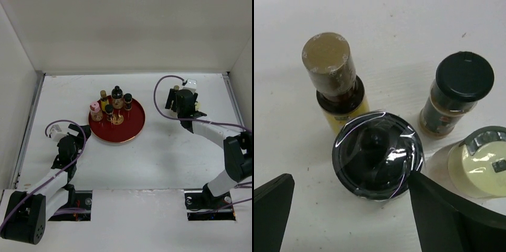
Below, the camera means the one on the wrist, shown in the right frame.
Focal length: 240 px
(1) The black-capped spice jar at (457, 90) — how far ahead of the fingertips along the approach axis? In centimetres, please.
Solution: The black-capped spice jar at (457, 90) is 5.8 cm ahead.
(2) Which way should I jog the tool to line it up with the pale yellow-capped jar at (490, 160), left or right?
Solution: Right, judging by the image.
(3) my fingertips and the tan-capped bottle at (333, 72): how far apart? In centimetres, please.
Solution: I'd put it at 6.4 cm.
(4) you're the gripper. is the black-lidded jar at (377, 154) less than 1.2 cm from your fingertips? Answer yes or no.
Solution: No
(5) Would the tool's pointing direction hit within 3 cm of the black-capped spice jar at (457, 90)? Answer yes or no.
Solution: No
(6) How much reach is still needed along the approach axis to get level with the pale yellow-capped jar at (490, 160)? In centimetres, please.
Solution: 1.0 cm in the pointing direction.
